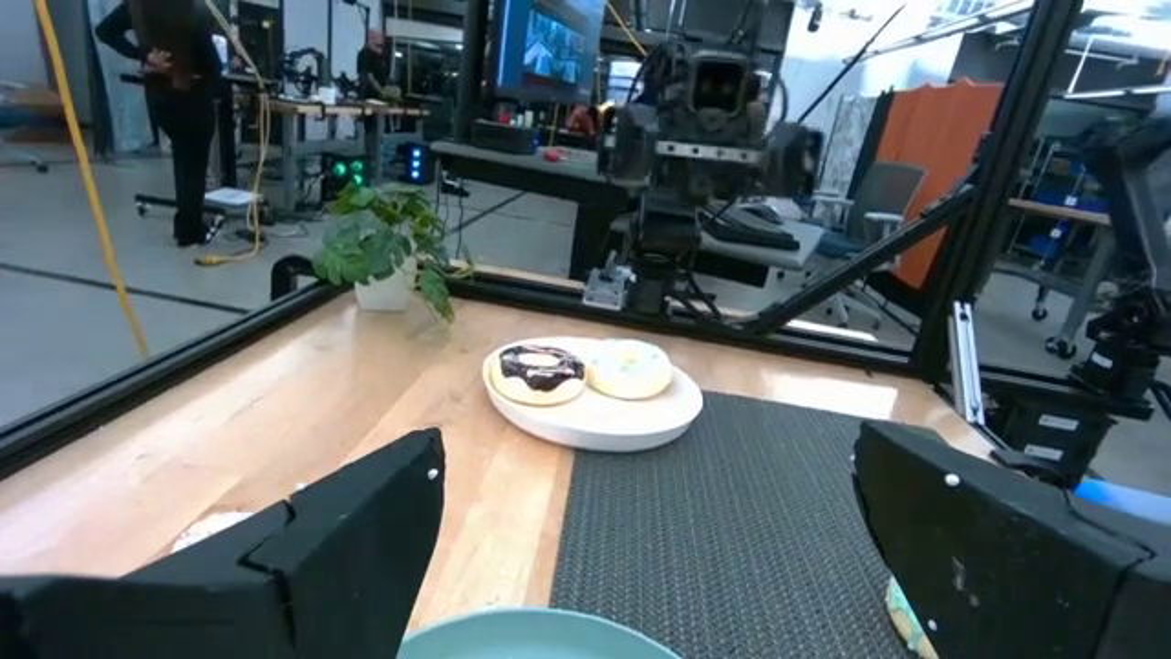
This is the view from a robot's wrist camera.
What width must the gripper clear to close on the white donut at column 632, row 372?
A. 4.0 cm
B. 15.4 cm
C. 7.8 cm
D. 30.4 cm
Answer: C
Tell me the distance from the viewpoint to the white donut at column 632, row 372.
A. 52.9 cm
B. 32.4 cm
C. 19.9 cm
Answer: A
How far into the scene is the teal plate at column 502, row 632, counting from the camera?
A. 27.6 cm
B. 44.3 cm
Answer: A
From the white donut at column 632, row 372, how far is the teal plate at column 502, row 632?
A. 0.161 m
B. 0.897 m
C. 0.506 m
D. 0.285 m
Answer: D
